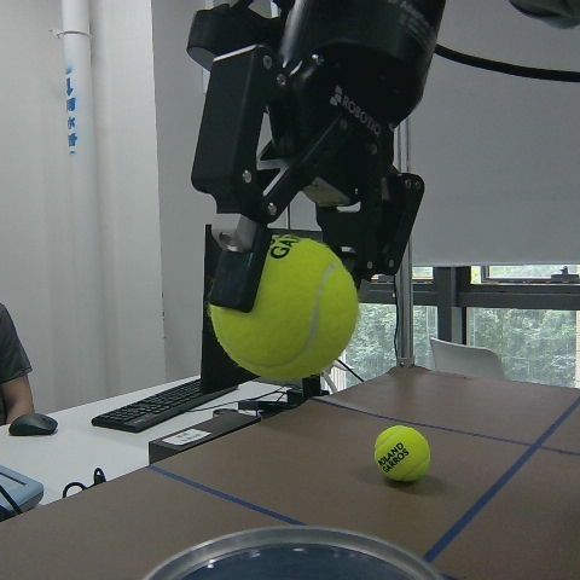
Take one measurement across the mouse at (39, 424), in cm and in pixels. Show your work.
Real span ≈ 9.9 cm
Edge pixels: (11, 424), (57, 424)
Apparent span = 57 - 11 = 46 px
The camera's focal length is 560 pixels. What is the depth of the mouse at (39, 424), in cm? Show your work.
Distance = focal length * real span / apparent span = 560 * 9.9 / 46 = 120.5 cm
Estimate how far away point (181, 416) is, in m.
1.356
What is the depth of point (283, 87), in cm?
23.5
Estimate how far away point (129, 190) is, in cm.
246.6
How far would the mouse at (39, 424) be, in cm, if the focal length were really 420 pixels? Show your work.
Distance = focal length * real span / apparent span = 420 * 9.9 / 46 = 90.4 cm
